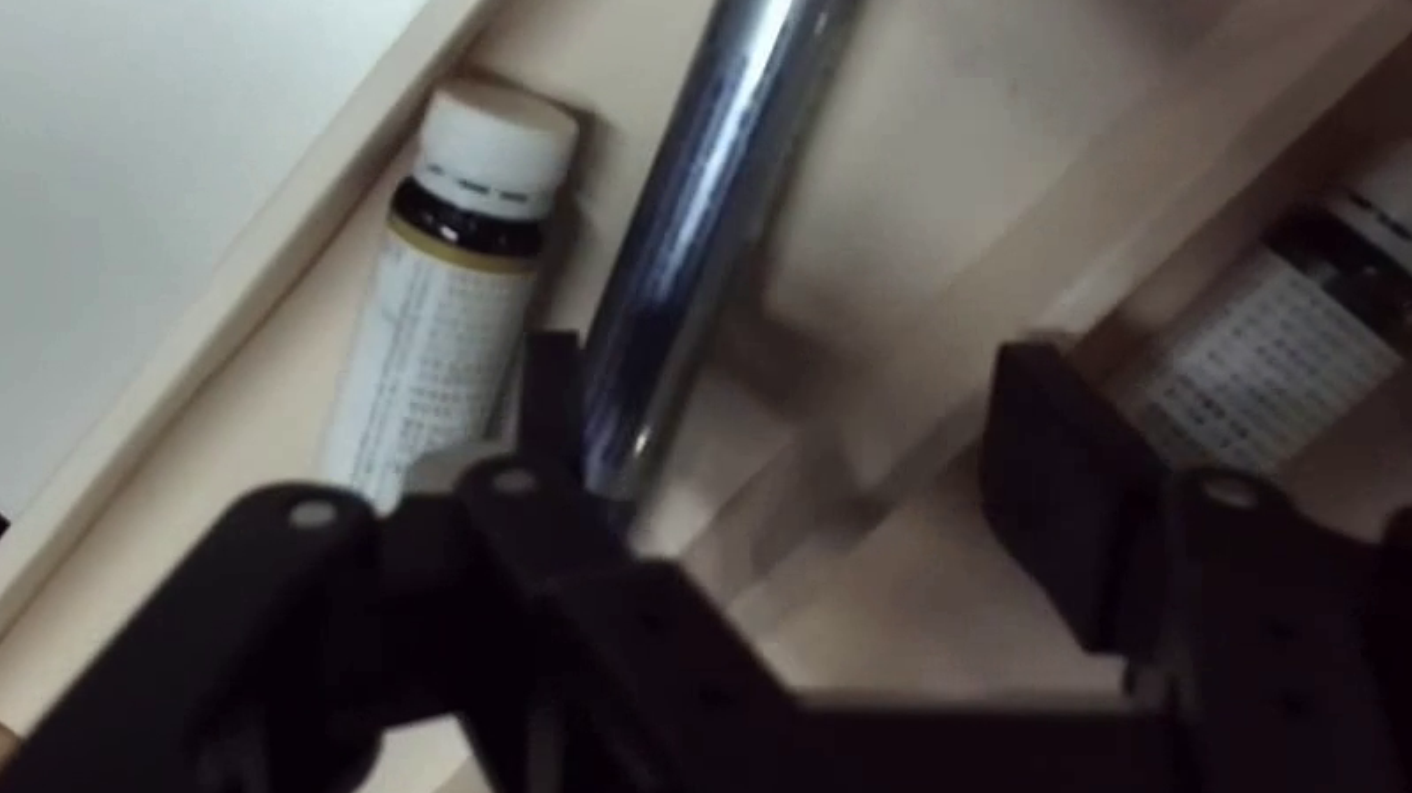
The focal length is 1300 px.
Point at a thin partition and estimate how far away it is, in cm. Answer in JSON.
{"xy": [1259, 101], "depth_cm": 16.4}
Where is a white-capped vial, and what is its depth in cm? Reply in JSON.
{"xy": [444, 331], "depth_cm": 18.9}
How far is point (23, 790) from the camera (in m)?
0.08
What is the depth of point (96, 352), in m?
0.23
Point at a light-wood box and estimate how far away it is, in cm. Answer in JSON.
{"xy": [412, 85], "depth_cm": 17.8}
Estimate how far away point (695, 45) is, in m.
0.19
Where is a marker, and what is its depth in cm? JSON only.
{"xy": [718, 175], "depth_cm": 18.0}
